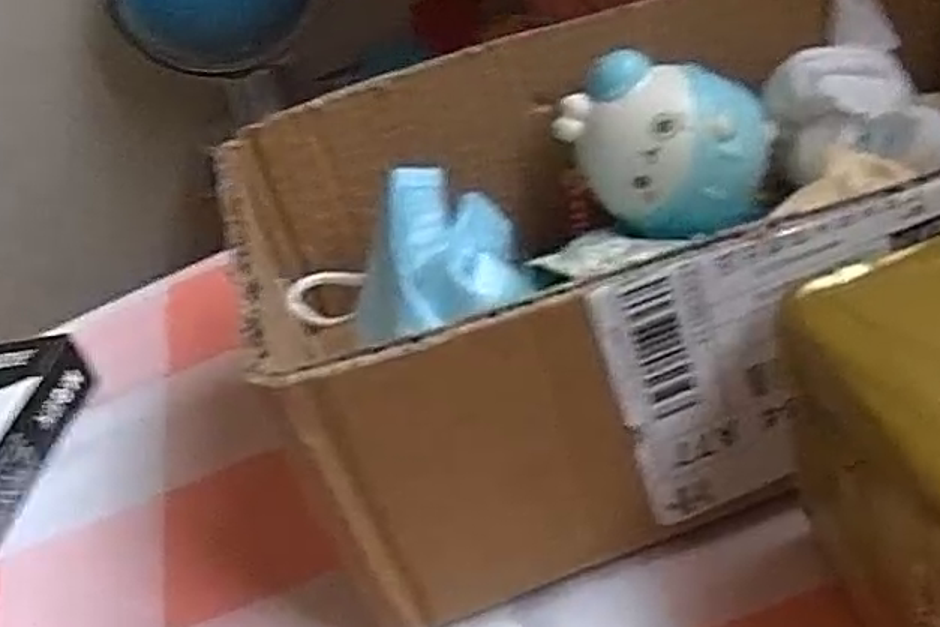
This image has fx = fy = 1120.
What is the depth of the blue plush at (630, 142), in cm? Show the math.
Physical size ~ 5.8 cm
Edge pixels: (553, 126), (770, 171)
Apparent size = sqrt((770 - 553)**2 + (171 - 126)**2) = 222 px
Depth = focal length * physical size / apparent size = 1120 * 5.8 / 222 = 29.3 cm
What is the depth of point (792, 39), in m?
0.306
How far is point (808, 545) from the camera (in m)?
0.224
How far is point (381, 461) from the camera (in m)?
0.191
